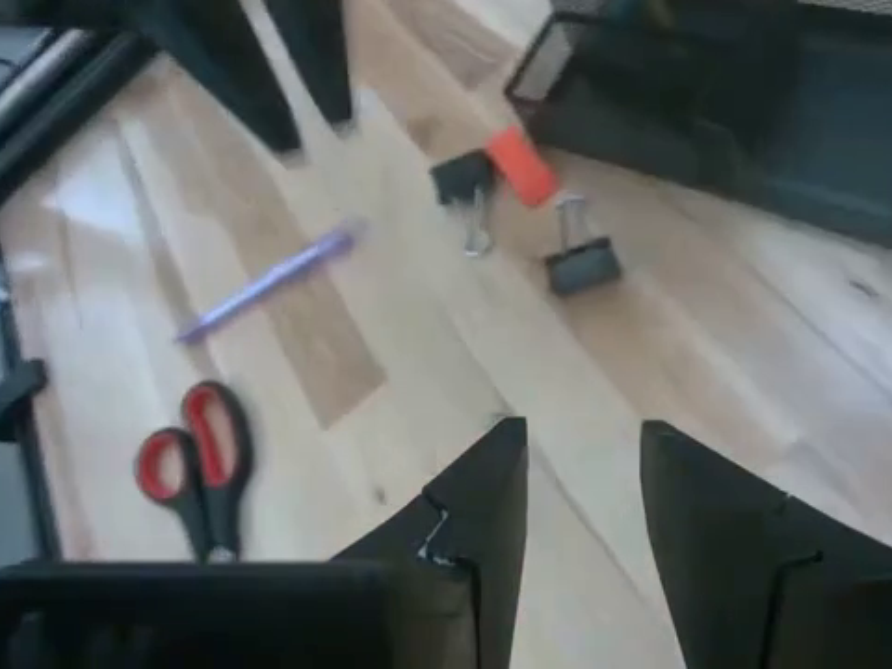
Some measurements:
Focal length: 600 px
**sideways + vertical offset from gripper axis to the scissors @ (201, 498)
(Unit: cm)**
18.6 cm to the left / 13.9 cm down

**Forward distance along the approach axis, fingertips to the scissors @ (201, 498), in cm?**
17.4 cm

